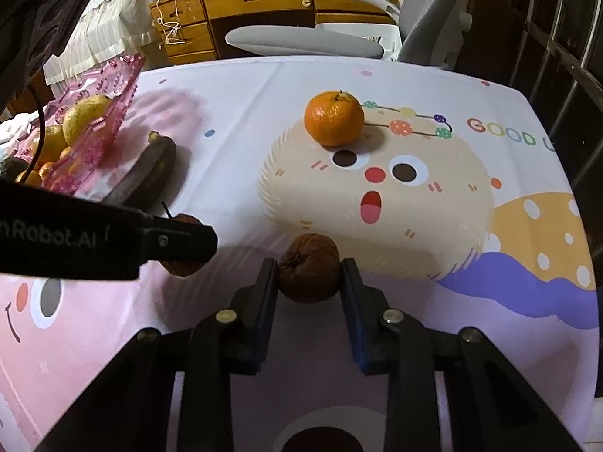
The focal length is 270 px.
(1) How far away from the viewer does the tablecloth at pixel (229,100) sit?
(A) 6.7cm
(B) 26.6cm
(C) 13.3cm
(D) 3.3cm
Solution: (B)
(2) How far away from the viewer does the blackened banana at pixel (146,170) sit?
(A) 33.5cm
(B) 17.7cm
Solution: (B)
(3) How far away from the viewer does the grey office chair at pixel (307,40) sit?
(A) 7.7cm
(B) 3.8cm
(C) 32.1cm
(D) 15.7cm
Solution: (C)
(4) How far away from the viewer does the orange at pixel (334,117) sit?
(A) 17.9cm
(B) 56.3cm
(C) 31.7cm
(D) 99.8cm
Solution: (A)
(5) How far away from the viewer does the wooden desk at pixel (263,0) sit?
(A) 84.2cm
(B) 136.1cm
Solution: (A)
